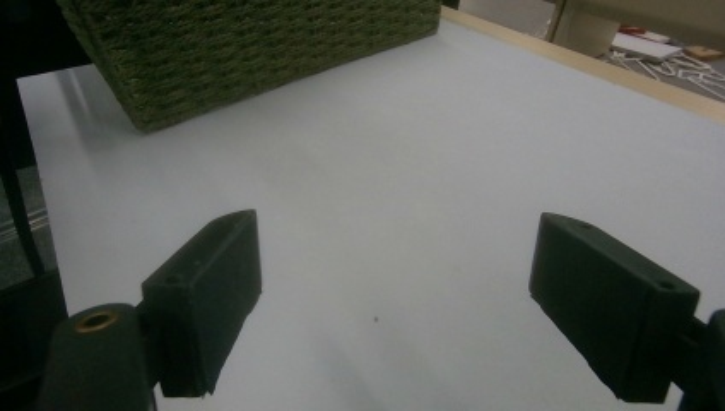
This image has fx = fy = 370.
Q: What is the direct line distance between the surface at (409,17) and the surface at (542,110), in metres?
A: Approx. 0.199 m
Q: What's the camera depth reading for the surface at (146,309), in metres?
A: Approx. 0.066 m
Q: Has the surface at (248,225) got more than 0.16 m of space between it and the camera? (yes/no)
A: No
